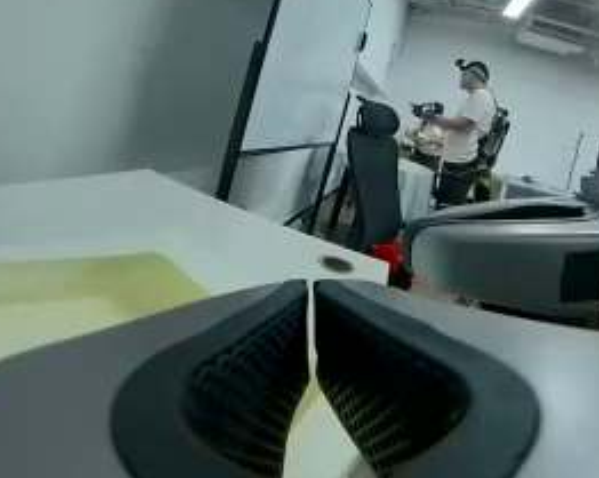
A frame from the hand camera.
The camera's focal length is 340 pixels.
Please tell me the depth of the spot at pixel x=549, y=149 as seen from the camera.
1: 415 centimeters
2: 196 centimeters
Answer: 1
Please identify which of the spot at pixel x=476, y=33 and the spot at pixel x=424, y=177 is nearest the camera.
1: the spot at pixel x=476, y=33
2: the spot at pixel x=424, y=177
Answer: 2
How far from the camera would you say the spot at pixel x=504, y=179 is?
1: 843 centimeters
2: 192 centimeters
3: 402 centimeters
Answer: 3
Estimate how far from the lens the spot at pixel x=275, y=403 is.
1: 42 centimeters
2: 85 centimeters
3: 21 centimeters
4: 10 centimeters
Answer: 4
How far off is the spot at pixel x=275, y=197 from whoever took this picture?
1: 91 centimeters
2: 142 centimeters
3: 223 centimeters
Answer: 3
